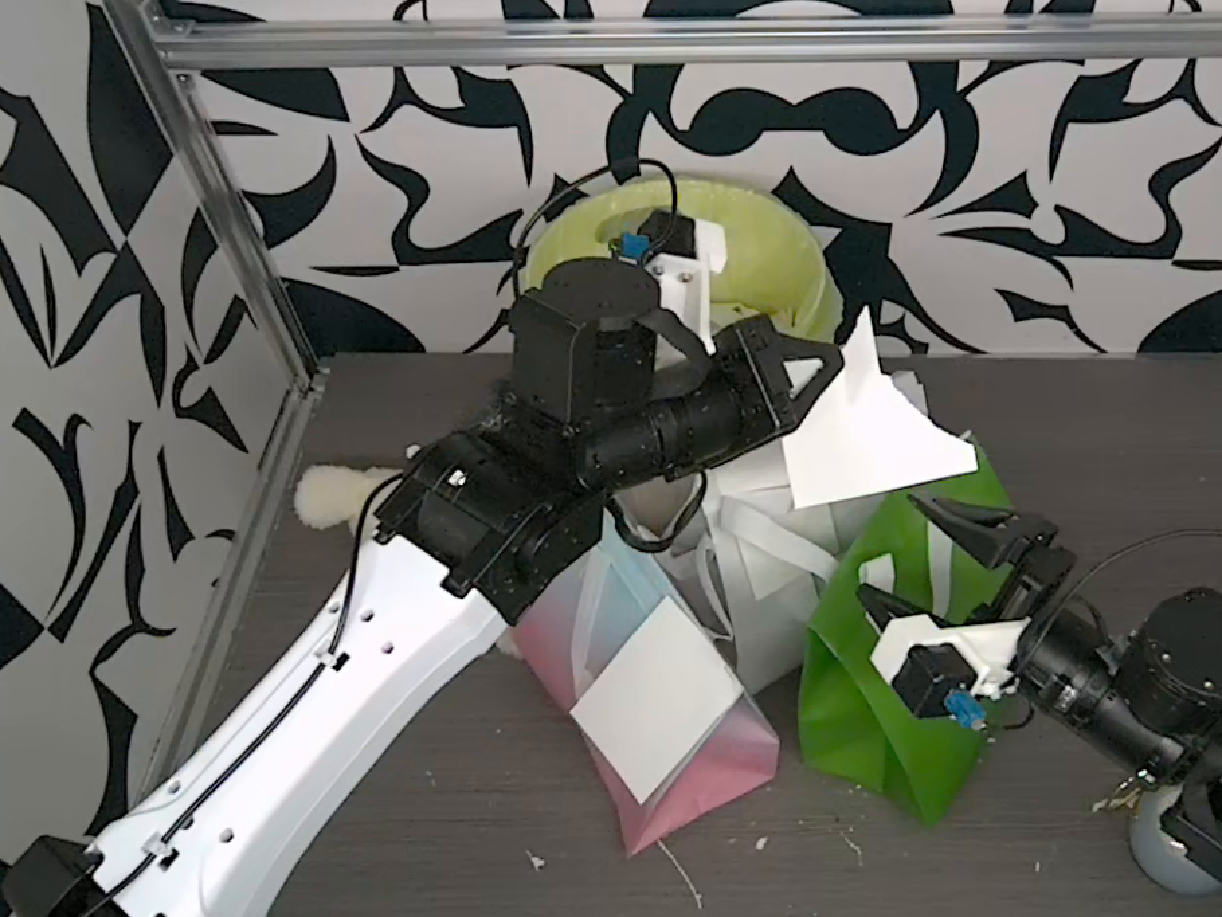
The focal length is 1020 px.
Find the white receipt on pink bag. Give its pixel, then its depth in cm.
(655, 701), 78.3 cm
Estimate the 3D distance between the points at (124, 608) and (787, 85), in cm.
81.3
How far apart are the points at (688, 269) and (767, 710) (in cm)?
39.8
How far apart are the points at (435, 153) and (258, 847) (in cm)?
82.6
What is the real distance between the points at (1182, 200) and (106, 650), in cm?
116.9
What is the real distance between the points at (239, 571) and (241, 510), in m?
0.090
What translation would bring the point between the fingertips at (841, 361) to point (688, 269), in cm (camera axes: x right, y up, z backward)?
-9.4, 4.9, 5.0
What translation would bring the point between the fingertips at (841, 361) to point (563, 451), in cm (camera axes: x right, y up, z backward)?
-14.9, -5.9, 15.4
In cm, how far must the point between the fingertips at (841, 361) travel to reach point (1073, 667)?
22.9
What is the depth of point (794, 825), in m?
0.880
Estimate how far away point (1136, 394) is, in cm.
127.4
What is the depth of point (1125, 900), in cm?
84.2
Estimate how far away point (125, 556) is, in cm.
94.2
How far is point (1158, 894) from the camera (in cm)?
83.6
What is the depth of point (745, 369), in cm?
55.7
